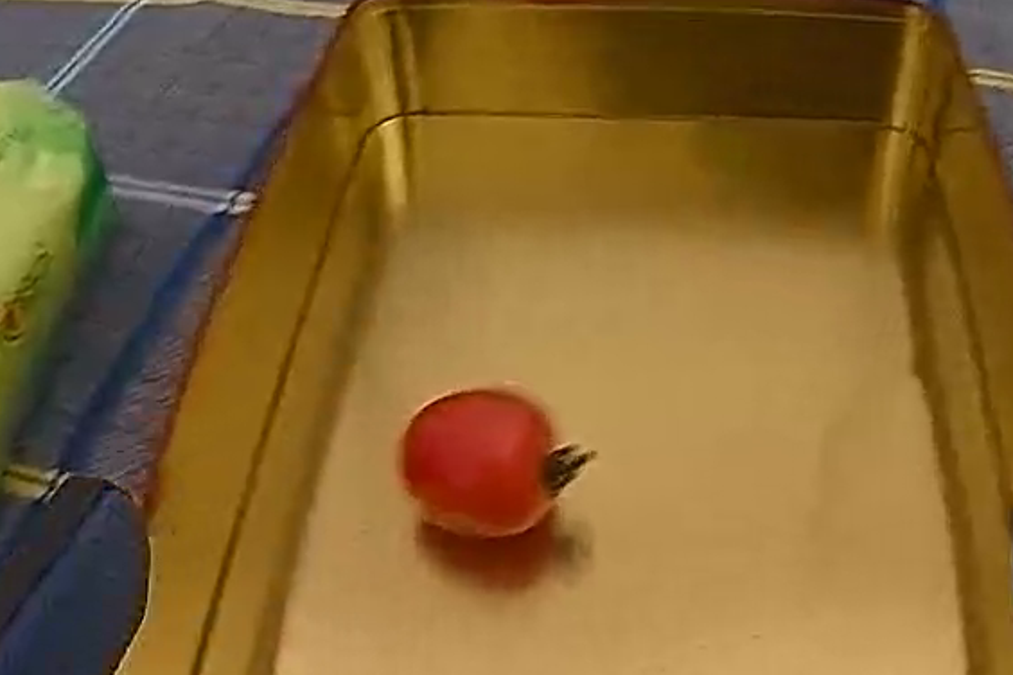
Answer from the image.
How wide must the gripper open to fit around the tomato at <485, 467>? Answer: 0.035 m.
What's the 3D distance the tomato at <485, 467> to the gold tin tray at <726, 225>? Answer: 0.116 m.
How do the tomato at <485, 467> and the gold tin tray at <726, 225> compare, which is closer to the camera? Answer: The tomato.
